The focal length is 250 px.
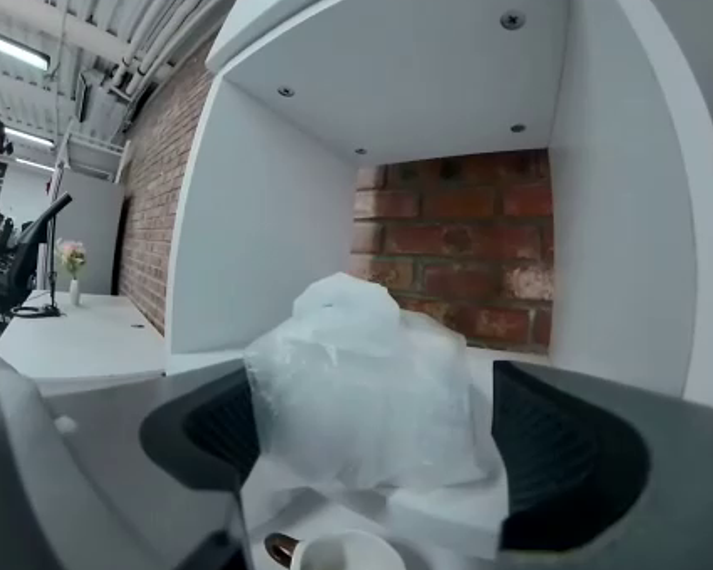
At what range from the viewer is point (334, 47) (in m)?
0.128

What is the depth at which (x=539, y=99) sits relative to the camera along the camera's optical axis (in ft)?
0.455

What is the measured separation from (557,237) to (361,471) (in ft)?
0.831

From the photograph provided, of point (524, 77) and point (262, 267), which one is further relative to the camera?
point (262, 267)

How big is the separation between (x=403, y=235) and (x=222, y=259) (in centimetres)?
27.9

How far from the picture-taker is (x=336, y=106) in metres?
0.200

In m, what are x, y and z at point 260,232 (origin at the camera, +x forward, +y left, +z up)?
(0.229, 0.090, 0.047)

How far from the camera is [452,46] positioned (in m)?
0.112

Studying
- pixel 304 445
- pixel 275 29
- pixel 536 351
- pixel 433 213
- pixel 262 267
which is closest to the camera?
pixel 304 445

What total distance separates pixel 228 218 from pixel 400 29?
0.192 m

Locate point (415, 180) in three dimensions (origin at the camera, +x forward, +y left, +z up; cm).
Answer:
(38.2, -9.5, 17.1)

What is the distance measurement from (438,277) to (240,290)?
0.272m

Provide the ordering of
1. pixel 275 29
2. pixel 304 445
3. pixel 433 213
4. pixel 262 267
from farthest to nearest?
1. pixel 433 213
2. pixel 262 267
3. pixel 275 29
4. pixel 304 445

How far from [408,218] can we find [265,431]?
366mm

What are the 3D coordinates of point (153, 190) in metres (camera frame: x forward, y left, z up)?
(1.160, 1.145, 0.474)

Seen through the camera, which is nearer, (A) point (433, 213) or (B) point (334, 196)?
(B) point (334, 196)

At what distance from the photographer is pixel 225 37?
0.146m

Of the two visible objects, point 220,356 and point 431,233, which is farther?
point 431,233

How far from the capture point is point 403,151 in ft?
0.908

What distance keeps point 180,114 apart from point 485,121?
1604mm

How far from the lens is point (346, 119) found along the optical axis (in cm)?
22.1

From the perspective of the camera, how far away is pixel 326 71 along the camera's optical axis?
153 mm

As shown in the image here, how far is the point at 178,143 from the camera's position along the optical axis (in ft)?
3.295
